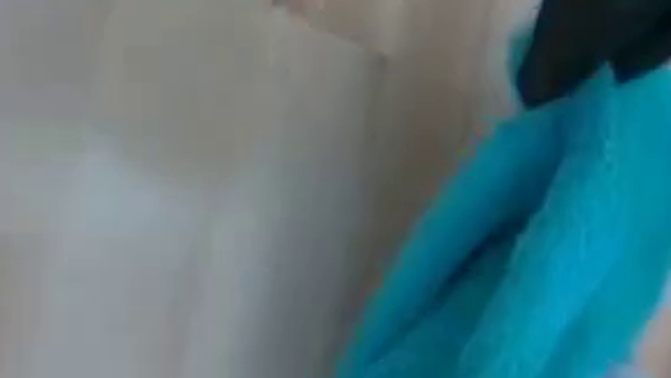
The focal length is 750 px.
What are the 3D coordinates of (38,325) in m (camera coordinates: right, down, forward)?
(-0.073, 0.033, 0.176)

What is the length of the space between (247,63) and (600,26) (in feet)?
0.299

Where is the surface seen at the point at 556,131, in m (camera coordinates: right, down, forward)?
(0.049, -0.012, 0.174)

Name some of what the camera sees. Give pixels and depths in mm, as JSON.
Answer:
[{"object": "teal towel", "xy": [516, 314], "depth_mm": 157}]

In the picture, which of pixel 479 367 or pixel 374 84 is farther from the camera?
pixel 374 84

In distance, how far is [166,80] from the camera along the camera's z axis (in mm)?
196

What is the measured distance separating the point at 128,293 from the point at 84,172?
33 millimetres

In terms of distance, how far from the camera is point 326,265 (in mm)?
221

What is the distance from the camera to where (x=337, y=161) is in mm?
224

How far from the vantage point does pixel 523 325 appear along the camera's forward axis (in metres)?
0.157

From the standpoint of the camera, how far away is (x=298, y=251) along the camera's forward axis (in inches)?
8.51

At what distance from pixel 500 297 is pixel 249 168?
0.081 m

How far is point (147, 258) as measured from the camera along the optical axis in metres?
0.192

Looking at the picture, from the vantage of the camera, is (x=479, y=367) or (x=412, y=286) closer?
(x=479, y=367)

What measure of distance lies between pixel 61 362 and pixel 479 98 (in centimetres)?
15.5

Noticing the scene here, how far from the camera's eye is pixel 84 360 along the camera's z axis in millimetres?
182

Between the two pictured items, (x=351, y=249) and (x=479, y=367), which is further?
(x=351, y=249)

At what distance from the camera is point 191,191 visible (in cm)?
19.9
